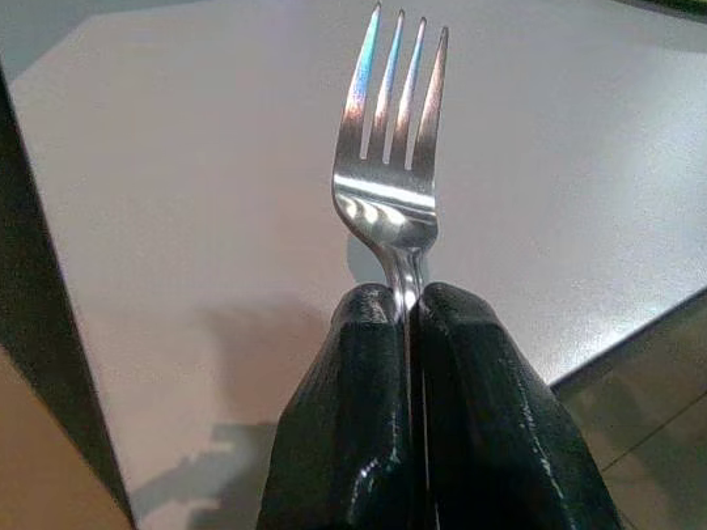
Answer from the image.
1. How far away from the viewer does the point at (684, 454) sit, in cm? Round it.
About 84 centimeters.
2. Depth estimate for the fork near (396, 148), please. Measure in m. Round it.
About 0.14 meters.
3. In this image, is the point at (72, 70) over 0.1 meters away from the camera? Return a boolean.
True
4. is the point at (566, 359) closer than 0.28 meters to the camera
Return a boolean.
True
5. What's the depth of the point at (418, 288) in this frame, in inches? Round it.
About 4 inches.
